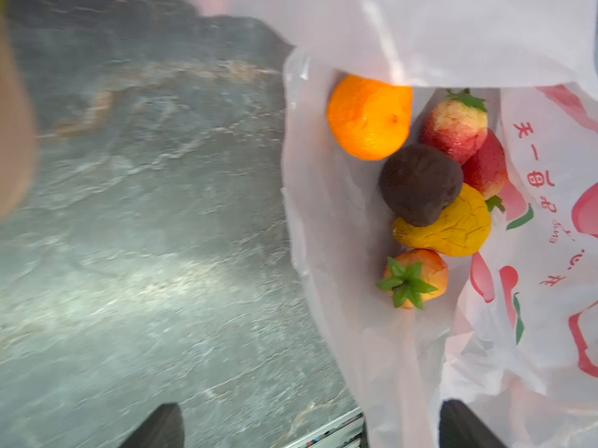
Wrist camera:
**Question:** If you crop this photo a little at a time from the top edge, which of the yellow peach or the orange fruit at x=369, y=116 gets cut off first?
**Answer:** The orange fruit

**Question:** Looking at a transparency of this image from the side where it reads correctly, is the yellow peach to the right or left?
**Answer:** Right

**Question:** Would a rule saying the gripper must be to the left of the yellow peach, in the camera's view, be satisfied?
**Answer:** Yes

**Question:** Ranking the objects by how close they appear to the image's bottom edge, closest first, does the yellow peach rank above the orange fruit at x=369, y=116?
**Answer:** Yes

